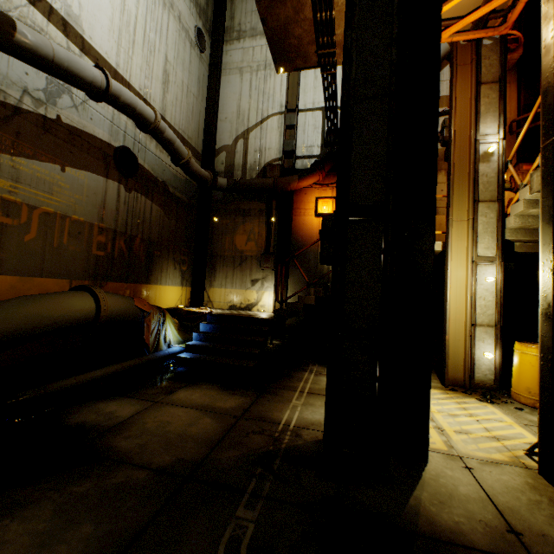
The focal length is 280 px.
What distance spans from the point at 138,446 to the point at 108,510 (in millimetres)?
995

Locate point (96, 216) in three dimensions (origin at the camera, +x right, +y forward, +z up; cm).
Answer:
(-441, 677, 147)

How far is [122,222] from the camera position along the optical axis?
7555mm

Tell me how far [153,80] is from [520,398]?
1245 centimetres

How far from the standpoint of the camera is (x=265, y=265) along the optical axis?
1043 cm

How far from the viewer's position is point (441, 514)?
8.41 ft

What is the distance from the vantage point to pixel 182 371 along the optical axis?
252 inches

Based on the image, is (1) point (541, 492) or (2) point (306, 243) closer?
(1) point (541, 492)

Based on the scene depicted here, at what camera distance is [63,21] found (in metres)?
5.79

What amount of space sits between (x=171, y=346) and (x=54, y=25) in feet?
24.3

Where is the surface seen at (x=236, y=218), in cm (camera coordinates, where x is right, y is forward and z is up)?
(-161, 1106, 233)

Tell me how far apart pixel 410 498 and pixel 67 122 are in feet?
28.4

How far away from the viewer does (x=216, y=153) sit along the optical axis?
11.5 meters

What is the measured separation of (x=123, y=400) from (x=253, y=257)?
274 inches

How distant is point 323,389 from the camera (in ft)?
19.1

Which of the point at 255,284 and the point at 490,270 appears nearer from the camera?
the point at 490,270

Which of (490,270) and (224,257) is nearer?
(490,270)

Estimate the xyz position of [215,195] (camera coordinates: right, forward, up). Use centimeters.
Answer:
(-250, 1135, 335)

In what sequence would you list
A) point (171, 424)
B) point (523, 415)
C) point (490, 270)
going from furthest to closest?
1. point (490, 270)
2. point (523, 415)
3. point (171, 424)

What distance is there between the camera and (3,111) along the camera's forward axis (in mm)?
4875

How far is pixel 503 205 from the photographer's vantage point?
665 centimetres

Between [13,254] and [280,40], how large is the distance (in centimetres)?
757

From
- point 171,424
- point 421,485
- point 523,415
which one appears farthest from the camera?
point 523,415
